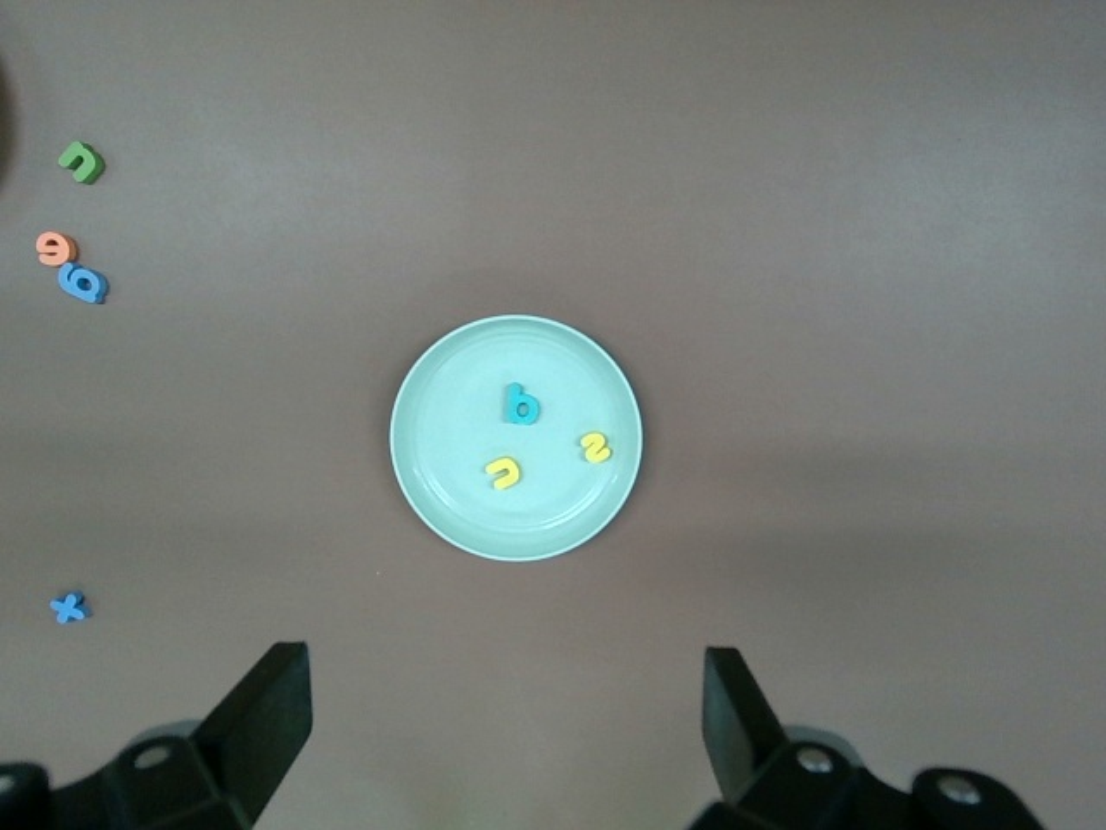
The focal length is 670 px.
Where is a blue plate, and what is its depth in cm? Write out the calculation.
Position in the image: (512, 388)
Opposite edges: (428, 351), (604, 527)
Size in the image = sqrt((604 - 428)^2 + (527 - 351)^2) = 249 px
Real size: about 19.8 cm
Distance = focal length * real size / size in the image = 670 * 19.8 / 249 = 53.3 cm
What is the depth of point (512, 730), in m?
0.60
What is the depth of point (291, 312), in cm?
53.6
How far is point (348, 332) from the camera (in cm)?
53.8
